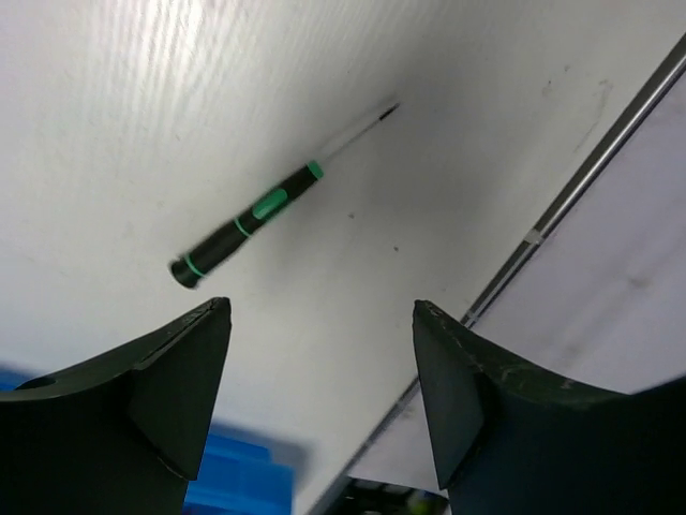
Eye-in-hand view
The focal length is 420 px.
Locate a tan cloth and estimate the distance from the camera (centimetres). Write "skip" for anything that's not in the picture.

skip

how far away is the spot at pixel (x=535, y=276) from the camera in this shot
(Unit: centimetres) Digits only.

26.0

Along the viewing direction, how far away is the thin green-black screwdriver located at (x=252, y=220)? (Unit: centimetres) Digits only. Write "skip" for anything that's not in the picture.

21.5

